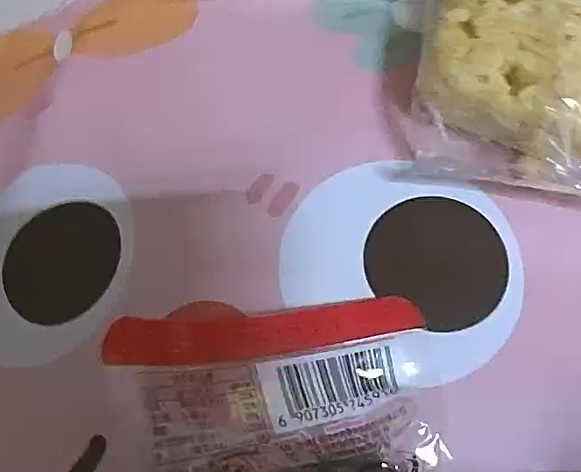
Q: Tell me whether the pink cartoon mat located at column 210, row 103 is closer to the camera than the barcode located at column 336, row 385. Yes or no?
A: No.
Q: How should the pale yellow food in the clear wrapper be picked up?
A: Grip it gently so that it doesn't get crushed or crumble.
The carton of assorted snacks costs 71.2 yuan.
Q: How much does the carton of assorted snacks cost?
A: The carton of assorted snacks costs 71.2 yuan.
Q: Please give distance of point column 88, row 445 from point column 368, row 147. Report lengths in mm. Number only.
A: 118
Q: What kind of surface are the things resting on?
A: A pink surface with cartoon faces
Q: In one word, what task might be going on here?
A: Sorting
Q: How far is it from the barcode located at column 336, row 385 over to the pink cartoon mat located at column 210, row 103 (mm)? Number only.
A: 105
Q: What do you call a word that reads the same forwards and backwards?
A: A palindrome
Q: Depth comparison between point column 368, row 147 and point column 88, row 445: which is farther?
A: point column 368, row 147
